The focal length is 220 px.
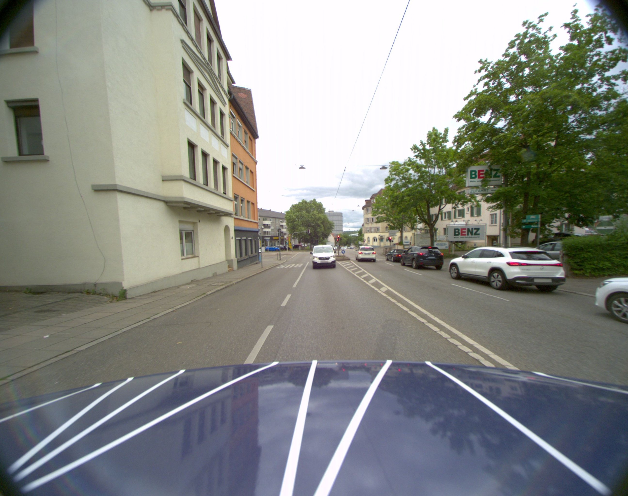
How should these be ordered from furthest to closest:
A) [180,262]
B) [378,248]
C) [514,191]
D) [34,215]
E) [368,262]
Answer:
[378,248] → [368,262] → [514,191] → [180,262] → [34,215]

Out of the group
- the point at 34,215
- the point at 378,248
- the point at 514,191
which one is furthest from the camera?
the point at 378,248

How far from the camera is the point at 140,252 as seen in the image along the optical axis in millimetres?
8022

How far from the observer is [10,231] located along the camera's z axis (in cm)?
711

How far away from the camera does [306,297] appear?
301 inches

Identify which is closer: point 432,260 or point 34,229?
point 34,229

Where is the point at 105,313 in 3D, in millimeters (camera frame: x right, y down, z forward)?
(-5887, 1773, 6173)

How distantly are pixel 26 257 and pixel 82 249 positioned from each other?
1.89 meters

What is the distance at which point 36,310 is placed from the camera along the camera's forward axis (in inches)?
236

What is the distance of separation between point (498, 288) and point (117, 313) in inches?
491

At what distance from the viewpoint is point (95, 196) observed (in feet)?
22.9

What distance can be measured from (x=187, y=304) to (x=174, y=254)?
12.0 ft

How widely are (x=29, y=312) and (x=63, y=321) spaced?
1417 millimetres

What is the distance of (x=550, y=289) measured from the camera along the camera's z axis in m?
7.18

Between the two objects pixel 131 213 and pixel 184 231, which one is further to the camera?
pixel 184 231

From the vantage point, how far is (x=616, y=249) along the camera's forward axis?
30.6 ft

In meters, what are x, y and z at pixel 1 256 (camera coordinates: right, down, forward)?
(-10.20, 0.21, 7.17)

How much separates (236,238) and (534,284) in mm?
17305

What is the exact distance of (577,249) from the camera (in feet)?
30.8

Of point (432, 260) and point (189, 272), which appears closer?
point (189, 272)

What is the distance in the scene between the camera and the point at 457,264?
10.5 metres

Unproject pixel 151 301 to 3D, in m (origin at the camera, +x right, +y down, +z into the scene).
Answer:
(-5.61, 1.76, 7.56)

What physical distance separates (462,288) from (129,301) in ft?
40.9
